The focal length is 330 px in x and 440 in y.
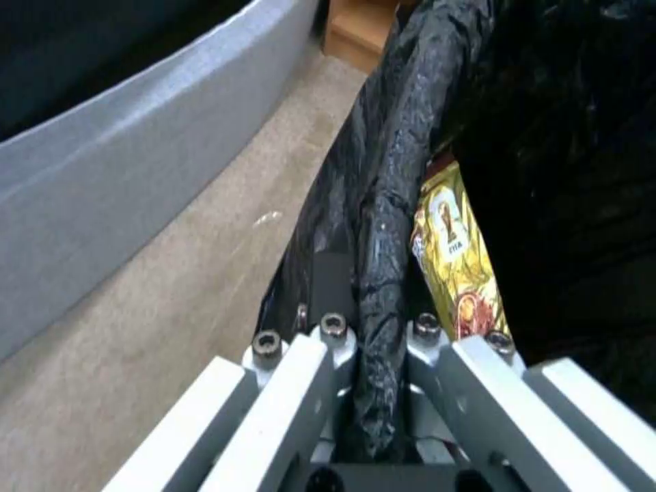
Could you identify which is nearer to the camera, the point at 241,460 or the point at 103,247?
the point at 241,460

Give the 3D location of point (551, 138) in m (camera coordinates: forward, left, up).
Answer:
(0.199, -0.135, 0.048)

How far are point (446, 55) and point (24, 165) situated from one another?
403 mm

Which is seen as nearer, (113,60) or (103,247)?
(113,60)

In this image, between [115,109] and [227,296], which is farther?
[227,296]

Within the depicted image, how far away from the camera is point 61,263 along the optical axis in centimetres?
39.2

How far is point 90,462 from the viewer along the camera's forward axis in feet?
1.195

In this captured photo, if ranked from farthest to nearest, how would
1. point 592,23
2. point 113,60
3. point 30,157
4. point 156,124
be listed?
point 156,124, point 113,60, point 30,157, point 592,23

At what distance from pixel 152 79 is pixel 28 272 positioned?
21.9cm

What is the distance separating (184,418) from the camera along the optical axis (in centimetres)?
6.8

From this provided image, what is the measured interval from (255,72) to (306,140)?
6.25 inches

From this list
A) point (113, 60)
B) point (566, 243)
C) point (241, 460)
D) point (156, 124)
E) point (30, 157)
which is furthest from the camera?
point (156, 124)

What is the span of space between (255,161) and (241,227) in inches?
4.92

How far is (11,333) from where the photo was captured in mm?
383

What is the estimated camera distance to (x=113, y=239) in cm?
44.4

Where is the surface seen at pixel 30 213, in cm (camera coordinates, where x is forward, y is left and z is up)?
(33.8, 30.7, 2.4)

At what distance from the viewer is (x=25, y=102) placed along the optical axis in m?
0.320

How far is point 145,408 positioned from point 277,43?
0.489 metres

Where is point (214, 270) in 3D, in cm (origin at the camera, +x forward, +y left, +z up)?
(50.9, 17.4, -2.9)

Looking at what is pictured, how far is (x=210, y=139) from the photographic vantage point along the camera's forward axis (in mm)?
531

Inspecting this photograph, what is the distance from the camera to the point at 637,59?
160 millimetres

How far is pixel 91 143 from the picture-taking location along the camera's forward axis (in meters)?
0.362

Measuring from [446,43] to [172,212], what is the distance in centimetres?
50.4
